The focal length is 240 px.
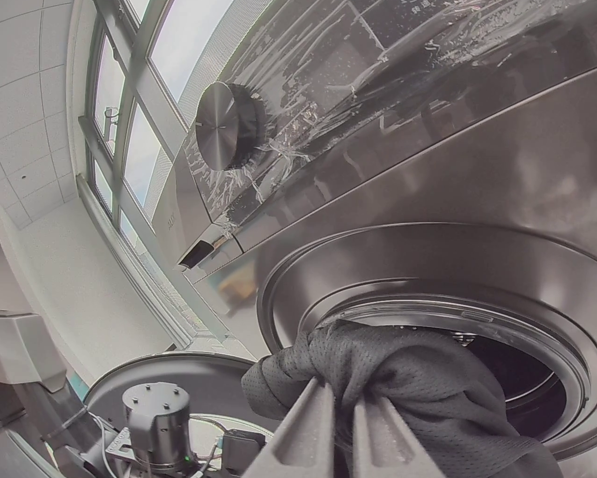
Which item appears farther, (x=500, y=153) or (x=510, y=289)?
(x=510, y=289)

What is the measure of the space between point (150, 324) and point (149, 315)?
0.11 meters

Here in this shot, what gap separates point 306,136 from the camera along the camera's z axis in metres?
0.13

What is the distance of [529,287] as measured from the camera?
0.10 meters

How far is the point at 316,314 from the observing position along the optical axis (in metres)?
0.24

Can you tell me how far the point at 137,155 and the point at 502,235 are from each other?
7.575 feet

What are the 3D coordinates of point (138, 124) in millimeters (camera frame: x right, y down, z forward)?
(-1187, -820, 1551)

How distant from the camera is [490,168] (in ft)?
0.29

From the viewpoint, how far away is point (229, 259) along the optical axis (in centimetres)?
25.6

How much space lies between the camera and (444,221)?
0.378 ft

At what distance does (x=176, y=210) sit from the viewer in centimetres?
27.4

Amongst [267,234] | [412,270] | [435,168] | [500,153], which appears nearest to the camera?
[500,153]

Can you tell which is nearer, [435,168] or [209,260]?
[435,168]

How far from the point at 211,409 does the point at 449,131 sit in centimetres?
39.9

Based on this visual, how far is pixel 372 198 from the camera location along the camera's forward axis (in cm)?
13.2

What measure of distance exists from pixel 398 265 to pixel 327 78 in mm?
123

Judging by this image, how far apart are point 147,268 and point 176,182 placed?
343.8 cm

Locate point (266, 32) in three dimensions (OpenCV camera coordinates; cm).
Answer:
(-2.3, -12.1, 11.9)

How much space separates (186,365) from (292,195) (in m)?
0.28

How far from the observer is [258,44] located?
0.12 metres

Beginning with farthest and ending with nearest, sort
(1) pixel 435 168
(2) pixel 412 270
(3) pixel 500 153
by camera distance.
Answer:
(2) pixel 412 270, (1) pixel 435 168, (3) pixel 500 153

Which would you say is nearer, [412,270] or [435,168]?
[435,168]

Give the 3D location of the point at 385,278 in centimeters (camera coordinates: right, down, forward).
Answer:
(6.3, 2.9, 17.0)
